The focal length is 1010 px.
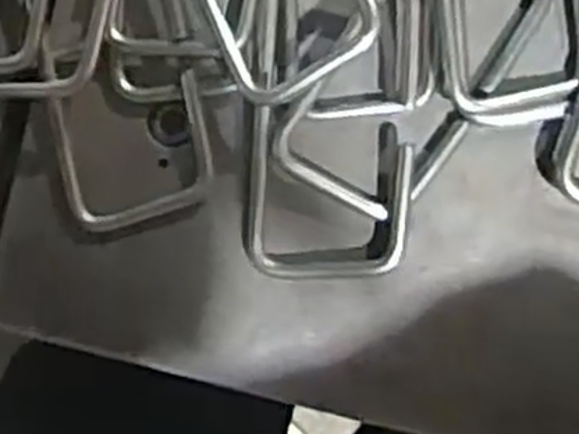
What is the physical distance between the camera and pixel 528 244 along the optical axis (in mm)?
350

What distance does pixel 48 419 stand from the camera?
655 mm

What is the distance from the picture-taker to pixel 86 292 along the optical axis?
0.345m

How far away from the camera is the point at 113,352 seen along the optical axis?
13.56 inches

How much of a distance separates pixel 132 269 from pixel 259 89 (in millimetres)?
76

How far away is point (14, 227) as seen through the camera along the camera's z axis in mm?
344

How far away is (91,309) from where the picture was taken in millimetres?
345

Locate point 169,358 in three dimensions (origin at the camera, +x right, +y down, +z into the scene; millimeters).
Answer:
(-41, 47, 345)

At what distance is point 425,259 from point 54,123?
0.132 m

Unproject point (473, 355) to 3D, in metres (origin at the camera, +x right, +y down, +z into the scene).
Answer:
(0.059, 0.045, 0.352)

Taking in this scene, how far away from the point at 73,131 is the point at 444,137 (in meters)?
0.125

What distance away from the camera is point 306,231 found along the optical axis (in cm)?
34.7

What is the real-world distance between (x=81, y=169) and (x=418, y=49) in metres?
0.120

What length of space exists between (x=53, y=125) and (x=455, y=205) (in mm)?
137

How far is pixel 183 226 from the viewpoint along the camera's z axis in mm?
347

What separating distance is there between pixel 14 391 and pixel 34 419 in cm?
2.2

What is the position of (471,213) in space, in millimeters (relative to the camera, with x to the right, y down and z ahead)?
(59, -2, 347)

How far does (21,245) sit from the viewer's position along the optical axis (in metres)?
0.344
